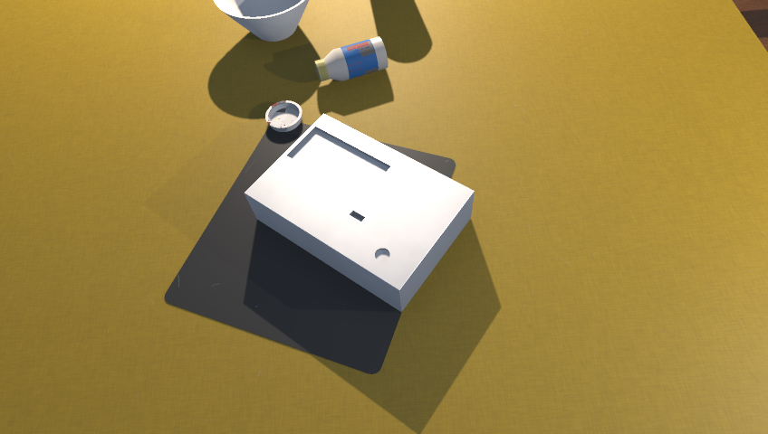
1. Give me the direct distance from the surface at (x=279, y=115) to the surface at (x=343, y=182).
8 inches
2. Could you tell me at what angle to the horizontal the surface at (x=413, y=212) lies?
0 degrees
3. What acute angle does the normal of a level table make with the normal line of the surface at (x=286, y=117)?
0 degrees
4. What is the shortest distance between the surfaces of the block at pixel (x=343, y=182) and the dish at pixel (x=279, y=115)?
2 inches
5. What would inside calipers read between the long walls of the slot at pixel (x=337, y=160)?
2 inches
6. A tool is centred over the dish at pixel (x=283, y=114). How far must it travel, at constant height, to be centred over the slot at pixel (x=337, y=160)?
6 inches
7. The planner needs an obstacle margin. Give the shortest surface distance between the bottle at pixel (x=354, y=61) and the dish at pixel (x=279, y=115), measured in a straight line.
2 inches
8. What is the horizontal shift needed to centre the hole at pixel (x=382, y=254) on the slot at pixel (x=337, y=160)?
5 inches
